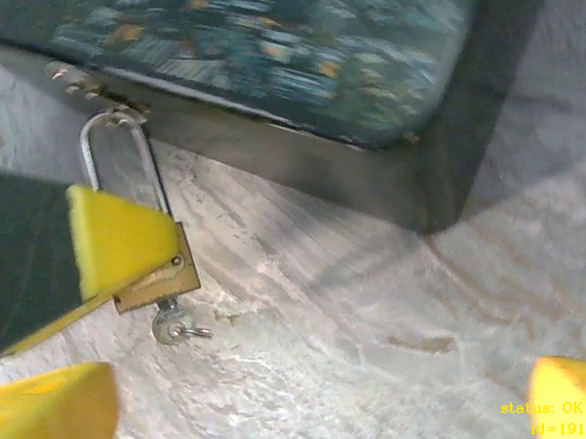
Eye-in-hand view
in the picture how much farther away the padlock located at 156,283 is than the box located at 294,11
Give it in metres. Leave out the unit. 0.051
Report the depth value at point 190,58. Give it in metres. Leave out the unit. 0.129
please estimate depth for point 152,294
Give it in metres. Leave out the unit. 0.168
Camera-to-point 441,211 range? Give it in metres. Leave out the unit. 0.151
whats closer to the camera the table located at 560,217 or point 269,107 point 269,107
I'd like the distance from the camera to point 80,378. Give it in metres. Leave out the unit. 0.085
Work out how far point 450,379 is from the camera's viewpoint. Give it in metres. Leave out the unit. 0.159
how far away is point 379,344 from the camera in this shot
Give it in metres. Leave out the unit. 0.171
